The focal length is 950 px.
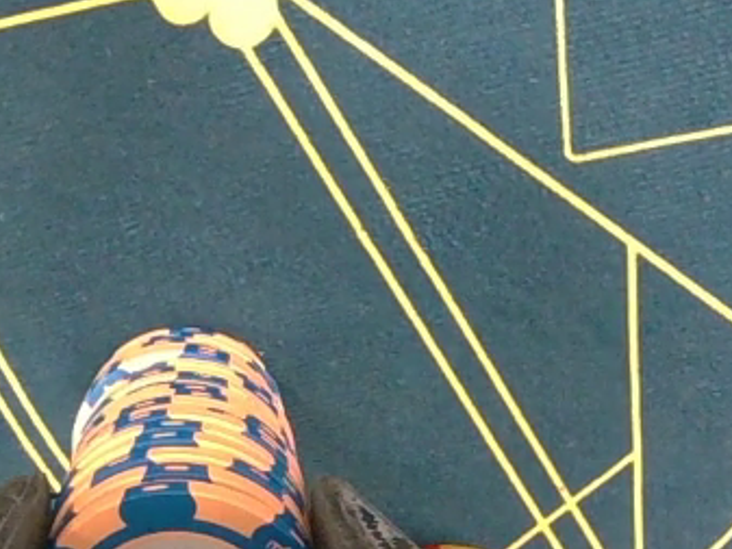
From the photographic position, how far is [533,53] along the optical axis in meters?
0.175

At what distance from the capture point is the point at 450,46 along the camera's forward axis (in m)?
0.172

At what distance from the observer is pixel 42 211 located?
0.171m

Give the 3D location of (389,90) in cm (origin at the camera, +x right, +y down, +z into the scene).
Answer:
(0.3, -3.2, 17.3)

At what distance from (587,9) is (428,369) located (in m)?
0.069

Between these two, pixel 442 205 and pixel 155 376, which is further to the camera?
pixel 442 205

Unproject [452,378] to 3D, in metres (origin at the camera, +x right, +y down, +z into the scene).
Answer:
(0.017, 0.021, 0.192)

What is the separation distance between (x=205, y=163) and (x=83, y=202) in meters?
0.024

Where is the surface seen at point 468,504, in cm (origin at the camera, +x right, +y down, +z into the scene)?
(2.1, 4.8, 20.1)

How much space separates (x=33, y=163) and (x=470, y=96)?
0.258 feet

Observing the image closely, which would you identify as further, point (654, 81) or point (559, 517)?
point (559, 517)

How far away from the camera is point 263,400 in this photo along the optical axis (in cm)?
16.4

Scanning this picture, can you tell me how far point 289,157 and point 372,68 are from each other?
0.068 feet

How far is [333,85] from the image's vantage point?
17.2cm

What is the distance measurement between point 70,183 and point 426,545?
106 millimetres

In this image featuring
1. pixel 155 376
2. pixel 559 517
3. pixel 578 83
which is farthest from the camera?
pixel 559 517

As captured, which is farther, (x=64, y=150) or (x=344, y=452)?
(x=344, y=452)

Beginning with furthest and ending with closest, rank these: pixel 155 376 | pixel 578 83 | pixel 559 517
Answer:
pixel 559 517, pixel 578 83, pixel 155 376

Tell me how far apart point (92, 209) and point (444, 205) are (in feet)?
0.213

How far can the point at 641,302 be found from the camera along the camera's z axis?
19.2cm

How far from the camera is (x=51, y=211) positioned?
171mm

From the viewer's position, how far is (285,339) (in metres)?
0.185

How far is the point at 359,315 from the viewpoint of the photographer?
7.29 inches
